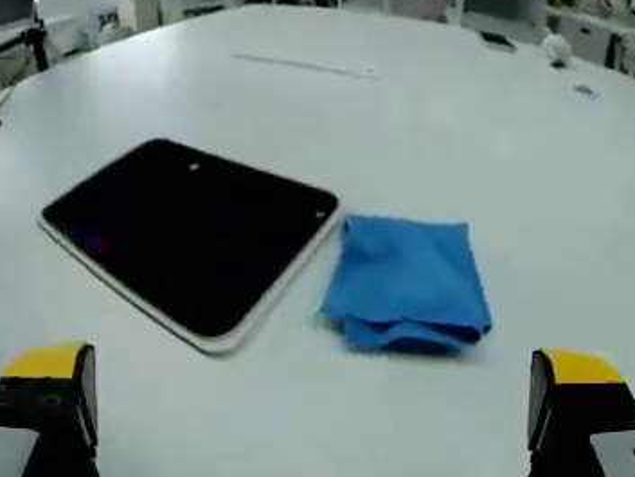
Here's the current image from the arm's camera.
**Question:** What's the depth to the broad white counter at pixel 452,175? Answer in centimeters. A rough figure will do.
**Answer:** 34cm

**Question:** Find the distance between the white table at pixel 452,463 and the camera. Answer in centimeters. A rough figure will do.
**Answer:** 16cm

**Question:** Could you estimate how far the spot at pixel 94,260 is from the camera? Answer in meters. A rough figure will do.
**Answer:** 0.24m

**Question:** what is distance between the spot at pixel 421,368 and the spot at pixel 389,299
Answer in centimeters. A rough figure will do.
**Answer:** 4cm

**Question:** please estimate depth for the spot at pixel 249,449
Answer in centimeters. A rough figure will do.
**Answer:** 16cm

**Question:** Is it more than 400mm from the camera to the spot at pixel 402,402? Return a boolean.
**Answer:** false

